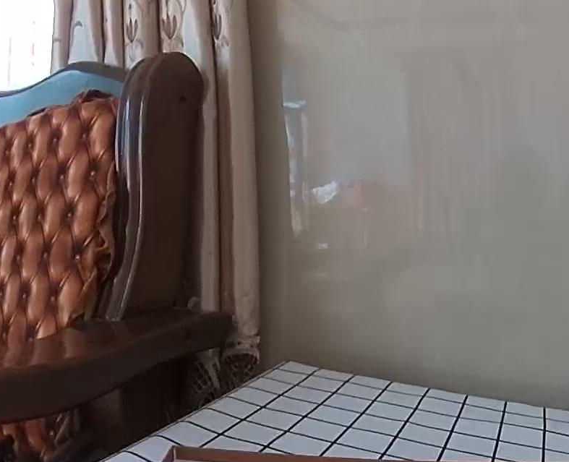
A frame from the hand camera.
- What distance is the spot at <327, 123> from the camera at?
- 698 millimeters.
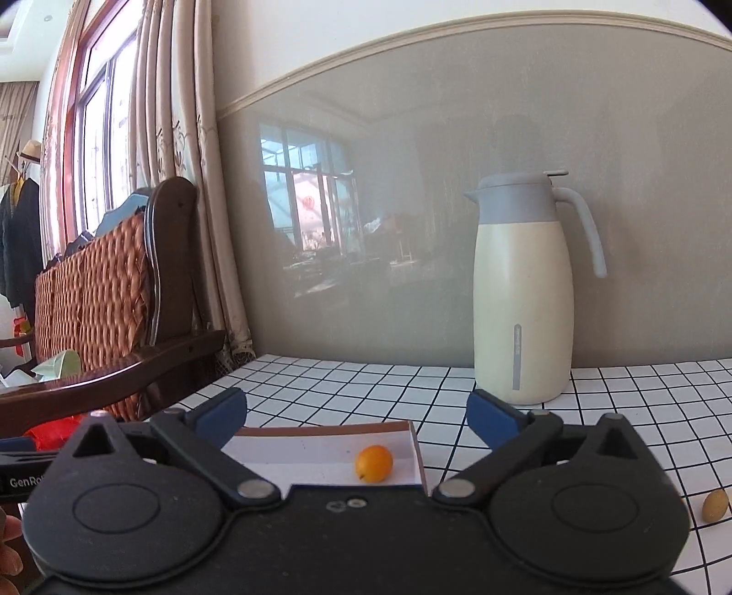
- What distance is the spot at <298, 101> from the camera at?
- 560 millimeters.
